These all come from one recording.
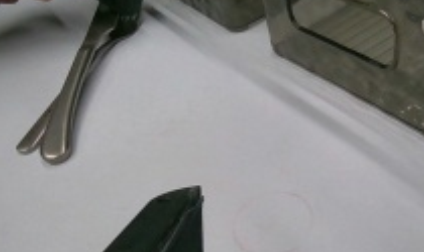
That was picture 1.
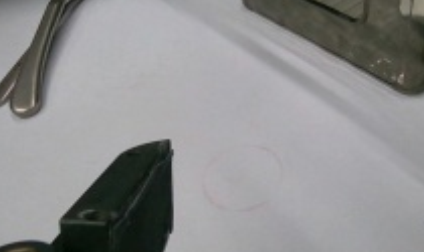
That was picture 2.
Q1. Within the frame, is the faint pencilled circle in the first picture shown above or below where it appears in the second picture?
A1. below

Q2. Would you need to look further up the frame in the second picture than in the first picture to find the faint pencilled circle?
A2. yes

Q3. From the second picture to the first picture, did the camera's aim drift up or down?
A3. up

